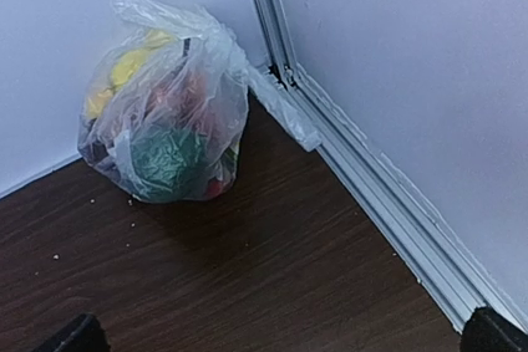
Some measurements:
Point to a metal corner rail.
(x=372, y=182)
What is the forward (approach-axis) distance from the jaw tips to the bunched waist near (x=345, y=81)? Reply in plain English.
I can't see the bunched waist here.
